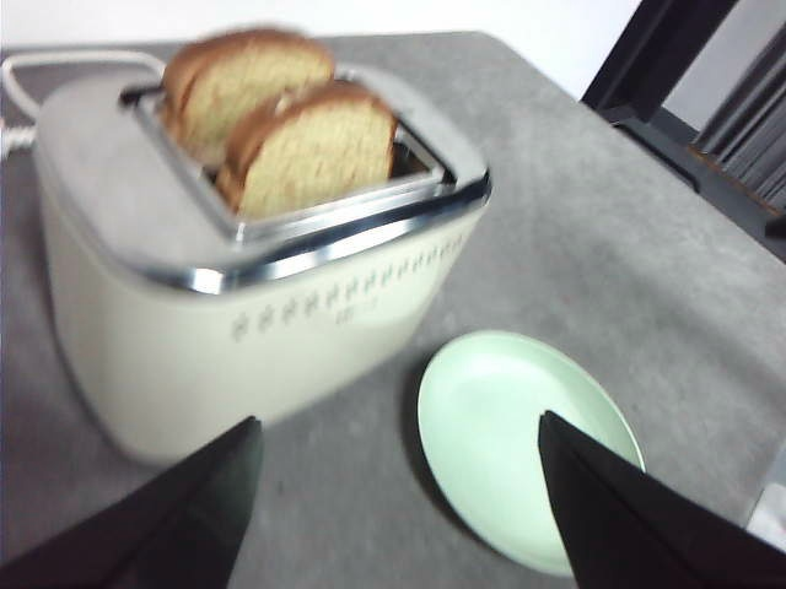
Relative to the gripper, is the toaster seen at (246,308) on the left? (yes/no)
yes
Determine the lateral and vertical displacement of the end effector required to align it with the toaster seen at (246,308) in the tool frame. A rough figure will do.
Left: 7 centimetres and down: 3 centimetres.
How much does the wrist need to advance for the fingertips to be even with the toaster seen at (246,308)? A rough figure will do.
Approximately 14 centimetres.
